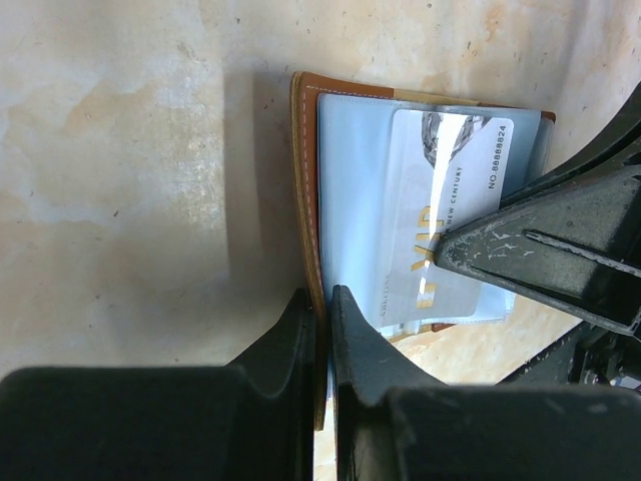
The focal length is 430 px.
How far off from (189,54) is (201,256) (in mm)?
54

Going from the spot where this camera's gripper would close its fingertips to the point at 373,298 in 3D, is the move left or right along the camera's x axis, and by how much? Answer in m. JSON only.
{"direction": "right", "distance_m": 0.019}

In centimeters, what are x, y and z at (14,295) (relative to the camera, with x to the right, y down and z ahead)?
(-7.0, 1.3, 9.9)

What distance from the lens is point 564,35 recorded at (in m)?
0.214

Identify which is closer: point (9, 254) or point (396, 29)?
point (9, 254)

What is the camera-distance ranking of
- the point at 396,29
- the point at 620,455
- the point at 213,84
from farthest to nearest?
the point at 396,29 > the point at 213,84 > the point at 620,455

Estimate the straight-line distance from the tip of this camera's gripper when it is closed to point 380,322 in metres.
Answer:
0.037

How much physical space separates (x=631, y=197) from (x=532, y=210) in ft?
0.127

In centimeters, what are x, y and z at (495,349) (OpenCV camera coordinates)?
(10.7, 6.7, 26.4)

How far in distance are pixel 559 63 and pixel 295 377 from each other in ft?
0.732

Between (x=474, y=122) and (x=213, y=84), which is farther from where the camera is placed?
(x=474, y=122)

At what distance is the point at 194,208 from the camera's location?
0.393ft

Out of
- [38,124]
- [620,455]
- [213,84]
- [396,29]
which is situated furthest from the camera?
[396,29]

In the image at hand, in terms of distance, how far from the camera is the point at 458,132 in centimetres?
16.1

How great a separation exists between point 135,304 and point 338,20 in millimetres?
102

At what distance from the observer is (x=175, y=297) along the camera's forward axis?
0.405ft

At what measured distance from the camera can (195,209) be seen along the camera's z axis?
12.0cm

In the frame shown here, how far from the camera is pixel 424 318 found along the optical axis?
18.5 cm

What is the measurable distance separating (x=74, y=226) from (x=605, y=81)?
292 millimetres

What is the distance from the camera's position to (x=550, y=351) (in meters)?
0.324

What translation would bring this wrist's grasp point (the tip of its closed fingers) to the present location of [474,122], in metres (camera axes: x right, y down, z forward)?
(0.057, -0.064, 0.014)

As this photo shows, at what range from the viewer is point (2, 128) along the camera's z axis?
0.089 meters

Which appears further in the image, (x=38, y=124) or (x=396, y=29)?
(x=396, y=29)

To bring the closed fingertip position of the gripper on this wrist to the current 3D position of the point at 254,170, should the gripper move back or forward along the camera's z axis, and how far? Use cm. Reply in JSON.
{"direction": "back", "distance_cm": 2.1}

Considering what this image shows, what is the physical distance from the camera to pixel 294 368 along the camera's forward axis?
8.0 centimetres

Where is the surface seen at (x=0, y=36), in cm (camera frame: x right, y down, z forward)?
(-6.3, -4.0, 8.5)

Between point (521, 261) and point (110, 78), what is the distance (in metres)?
0.157
